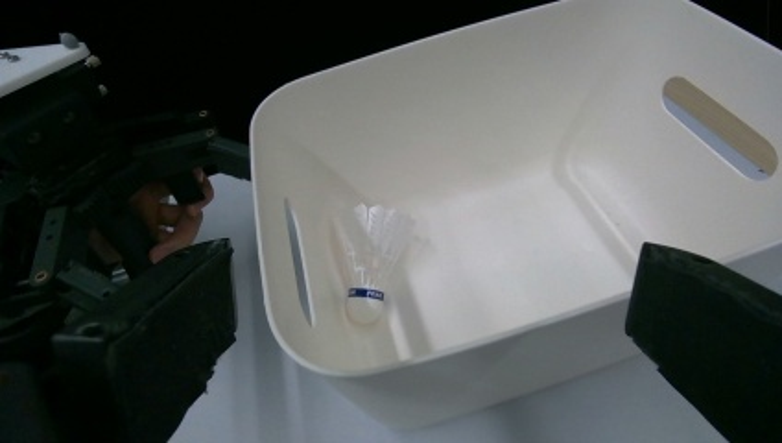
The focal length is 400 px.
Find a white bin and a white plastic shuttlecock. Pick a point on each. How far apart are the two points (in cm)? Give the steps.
White bin: at (500, 128), depth ≈ 31.4 cm
White plastic shuttlecock: at (375, 231), depth ≈ 30.9 cm
Difference across the image ≈ 12.7 cm
Depth difference = 31.4 − 30.9 = 0.5 cm
Total distance = √(difference across the image² + depth difference²) = √(12.7² + 0.5²) = 12.7 cm
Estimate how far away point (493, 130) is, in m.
0.314
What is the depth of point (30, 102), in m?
0.187
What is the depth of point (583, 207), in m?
0.328
